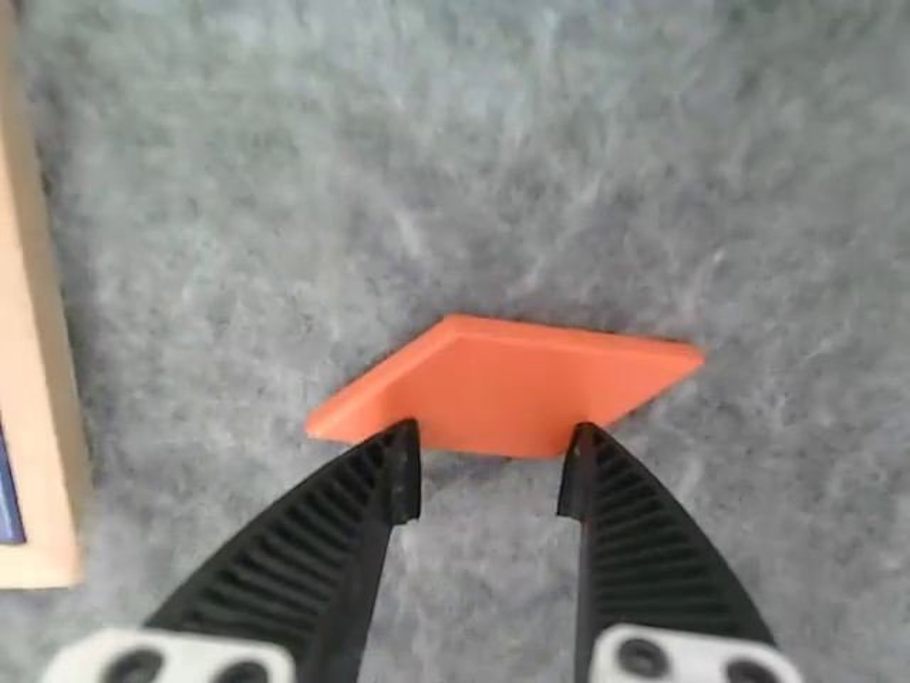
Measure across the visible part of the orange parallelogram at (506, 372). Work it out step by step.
Actual span ≈ 2.7 cm
Opposite edges: (499, 454), (511, 322)
Span in pixels = √((511 - 499)² + (454 - 322)²) = 133 px
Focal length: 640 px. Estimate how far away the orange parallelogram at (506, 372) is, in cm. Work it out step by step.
Depth = focal length · actual span / span in pixels = 640 · 2.7 / 133 = 13.0 cm
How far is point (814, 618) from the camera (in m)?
0.142
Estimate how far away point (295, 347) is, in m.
0.127
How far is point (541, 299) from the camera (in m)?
0.124
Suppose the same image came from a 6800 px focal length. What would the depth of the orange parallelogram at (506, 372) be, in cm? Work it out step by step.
Depth = focal length · actual span / span in pixels = 6800 · 2.7 / 133 = 138.0 cm
